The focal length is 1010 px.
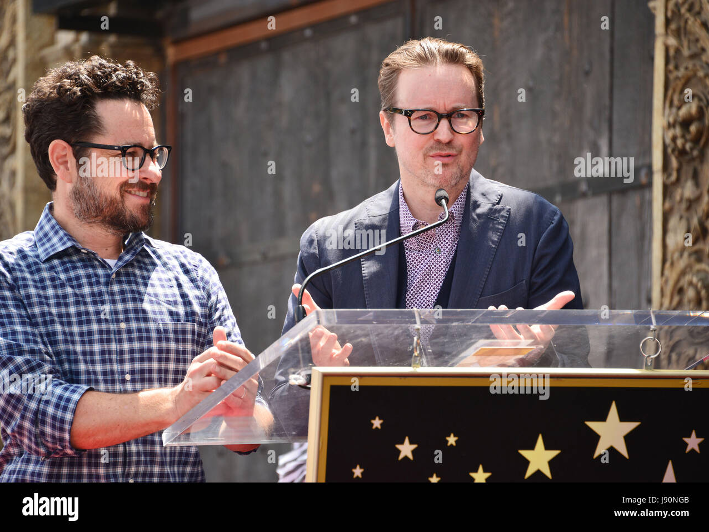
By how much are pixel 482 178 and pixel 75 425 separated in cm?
149

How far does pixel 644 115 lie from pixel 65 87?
2492 mm

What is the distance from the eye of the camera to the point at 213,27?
20.5ft

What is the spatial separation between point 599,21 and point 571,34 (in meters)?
0.16

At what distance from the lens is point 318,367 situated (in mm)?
1991

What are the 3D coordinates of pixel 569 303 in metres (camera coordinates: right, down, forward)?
(0.60, 0.10, 2.80)

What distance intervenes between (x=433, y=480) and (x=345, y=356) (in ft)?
1.00

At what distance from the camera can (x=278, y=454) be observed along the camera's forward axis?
5.72 m

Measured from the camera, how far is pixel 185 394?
2.53 m

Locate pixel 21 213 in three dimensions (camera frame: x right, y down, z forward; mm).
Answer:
(-2017, -317, 6108)

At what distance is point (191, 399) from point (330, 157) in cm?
338

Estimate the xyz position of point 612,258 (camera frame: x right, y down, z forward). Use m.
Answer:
(1.14, -0.03, 4.45)

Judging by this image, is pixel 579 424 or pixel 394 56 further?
pixel 394 56

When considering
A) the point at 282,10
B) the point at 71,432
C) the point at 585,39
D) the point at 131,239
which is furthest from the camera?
the point at 282,10

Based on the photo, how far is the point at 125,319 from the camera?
2909 millimetres

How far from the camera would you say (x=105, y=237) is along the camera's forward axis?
302 cm

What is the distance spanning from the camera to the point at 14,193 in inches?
243

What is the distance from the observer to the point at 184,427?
2121 mm

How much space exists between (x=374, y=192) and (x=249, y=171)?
0.99m

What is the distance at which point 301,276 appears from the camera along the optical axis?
318 centimetres
